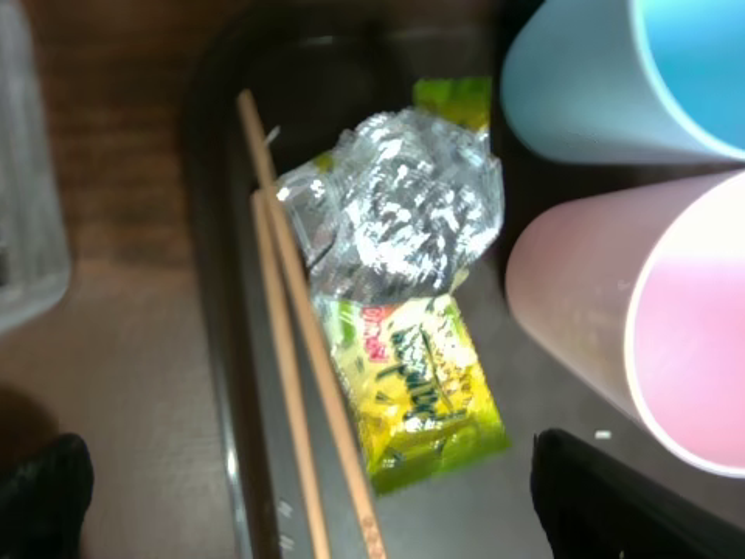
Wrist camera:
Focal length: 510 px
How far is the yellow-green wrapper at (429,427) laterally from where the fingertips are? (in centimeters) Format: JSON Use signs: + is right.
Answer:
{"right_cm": 4.6}
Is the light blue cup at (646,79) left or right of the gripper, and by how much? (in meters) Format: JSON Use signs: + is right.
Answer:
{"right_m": 0.075}
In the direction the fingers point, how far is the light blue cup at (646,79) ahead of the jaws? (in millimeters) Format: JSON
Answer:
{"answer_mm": 48}
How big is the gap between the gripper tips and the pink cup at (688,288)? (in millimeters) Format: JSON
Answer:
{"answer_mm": 137}
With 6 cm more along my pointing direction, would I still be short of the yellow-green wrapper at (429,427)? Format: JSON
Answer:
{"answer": true}
